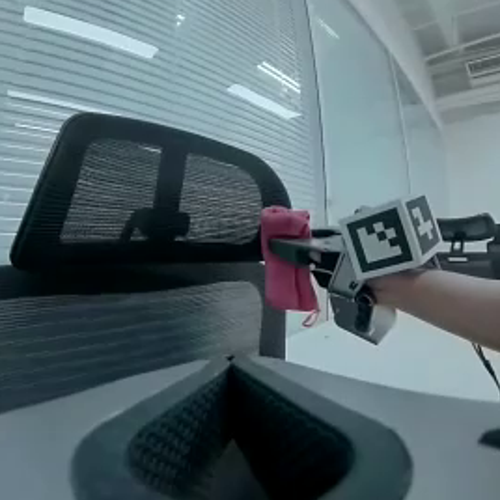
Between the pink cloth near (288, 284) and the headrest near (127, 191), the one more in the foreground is the headrest.
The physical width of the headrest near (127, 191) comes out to 17.1 cm.
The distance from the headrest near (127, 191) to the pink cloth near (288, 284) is 23.5 cm.
